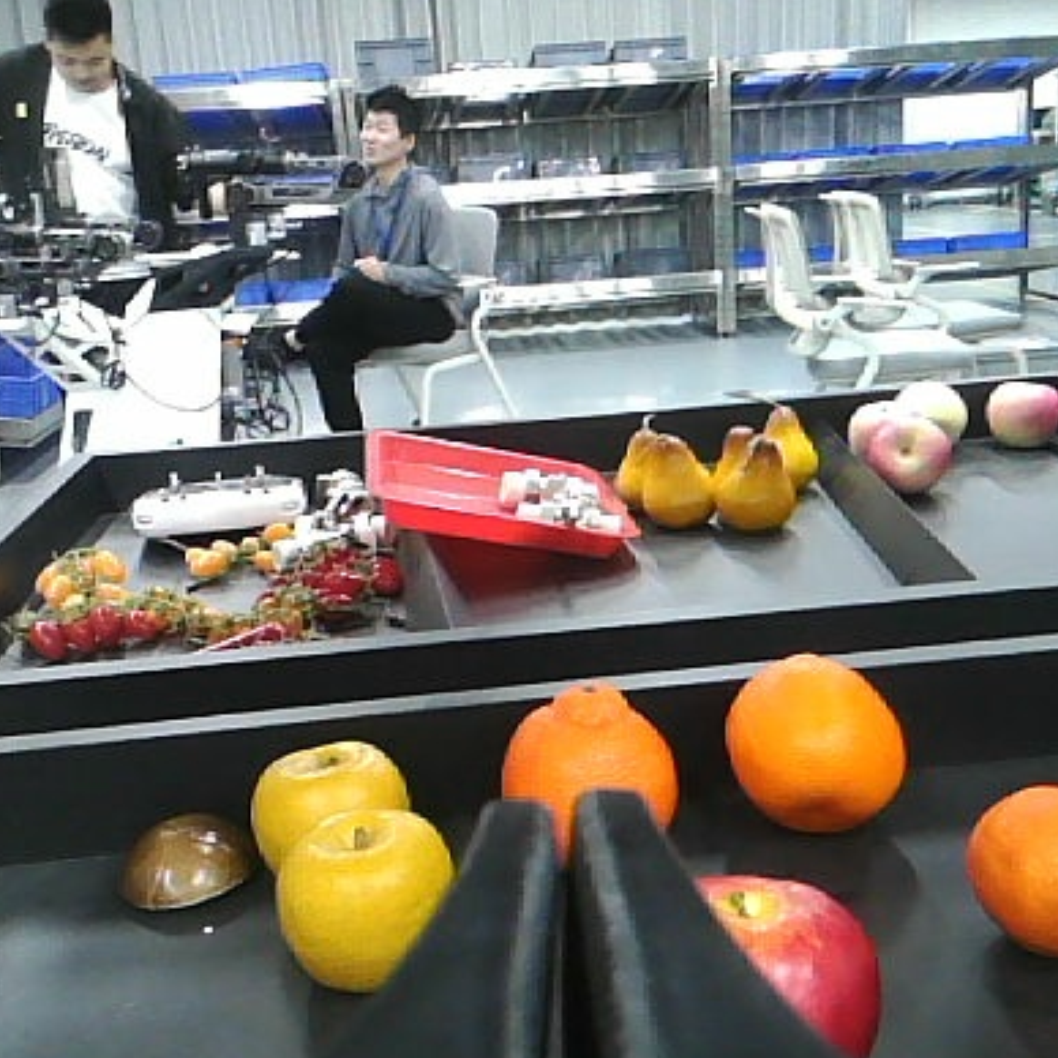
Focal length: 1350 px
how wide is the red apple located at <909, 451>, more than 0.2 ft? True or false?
True
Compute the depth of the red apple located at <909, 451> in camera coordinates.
~4.4 ft
